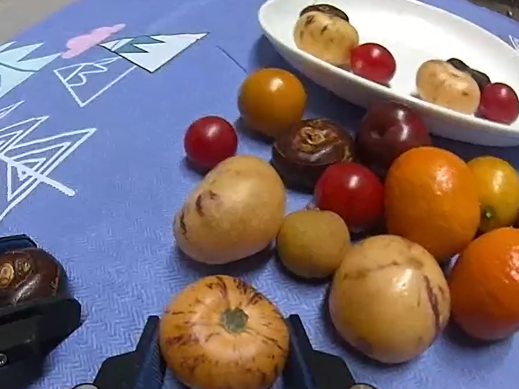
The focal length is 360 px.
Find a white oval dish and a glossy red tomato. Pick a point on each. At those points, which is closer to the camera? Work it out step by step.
White oval dish: pixel (418, 33), depth: about 28.4 cm
Glossy red tomato: pixel (349, 192), depth: about 13.8 cm
Comparison: 13.8 < 28.4
Answer: glossy red tomato
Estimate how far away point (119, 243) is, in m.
0.159
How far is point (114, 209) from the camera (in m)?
0.172
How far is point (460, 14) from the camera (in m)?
0.372
